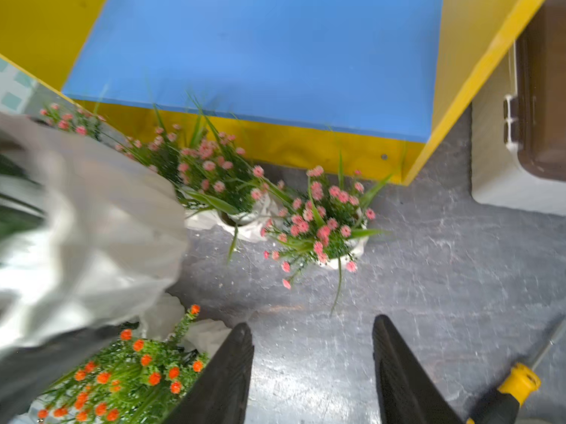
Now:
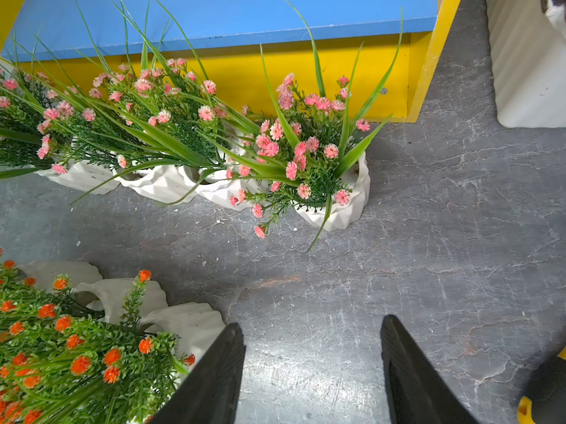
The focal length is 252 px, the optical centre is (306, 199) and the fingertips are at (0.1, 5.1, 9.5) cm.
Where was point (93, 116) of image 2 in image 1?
[155, 172]
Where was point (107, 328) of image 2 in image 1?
[161, 346]
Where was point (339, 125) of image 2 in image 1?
[354, 213]
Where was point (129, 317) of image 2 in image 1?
[176, 338]
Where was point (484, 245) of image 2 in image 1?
[452, 296]
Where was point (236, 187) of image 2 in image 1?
[258, 229]
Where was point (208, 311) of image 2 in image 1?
[224, 329]
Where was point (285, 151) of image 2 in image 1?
[311, 225]
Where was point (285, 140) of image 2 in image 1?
[314, 221]
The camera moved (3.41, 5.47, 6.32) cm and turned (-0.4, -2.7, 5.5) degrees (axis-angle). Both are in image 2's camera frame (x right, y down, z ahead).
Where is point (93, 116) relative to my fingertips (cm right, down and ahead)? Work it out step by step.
Same point in image 1: (155, 172)
Lens distortion: small
Corrected for the turn = (155, 172) rotated by (0.4, 2.7, -5.5) degrees = (169, 185)
Shift in x = 169 - 93 = 76 px
Pixels from centre = 169 - 306 = -137 px
Depth = (focal length * move right - pixels from centre * move ahead) / shift = (252 * 3.41 - (-137) * 6.32) / 76 = (859.32 - (-865.84)) / 76 = 1725.16 / 76 = 22.7 cm
Right of the camera ≈ -19.3 cm
Down from the camera ≈ -6.9 cm
Offset = (right, down, depth) - fingertips = (-19.3, -6.9, 22.7) - (0.1, 5.1, 9.5) = (-19.4, -12.0, 13.2) cm
Between the fingers? no
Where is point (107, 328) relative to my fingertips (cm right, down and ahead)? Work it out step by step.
Same point in image 1: (161, 346)
Lens distortion: small
Corrected for the turn = (161, 346) rotated by (0.4, 2.7, -5.5) degrees = (191, 352)
Shift in x = 191 - 107 = 84 px
Pixels from centre = 191 - 306 = -115 px
Depth = (focal length * move right - pixels from centre * move ahead) / shift = (252 * 3.41 - (-115) * 6.32) / 84 = (859.32 - (-726.8)) / 84 = 1586.12 / 84 = 18.9 cm
Right of the camera ≈ -15.0 cm
Down from the camera ≈ 9.0 cm
Offset = (right, down, depth) - fingertips = (-15.0, 9.0, 18.9) - (0.1, 5.1, 9.5) = (-15.1, 3.9, 9.4) cm
Between the fingers? no
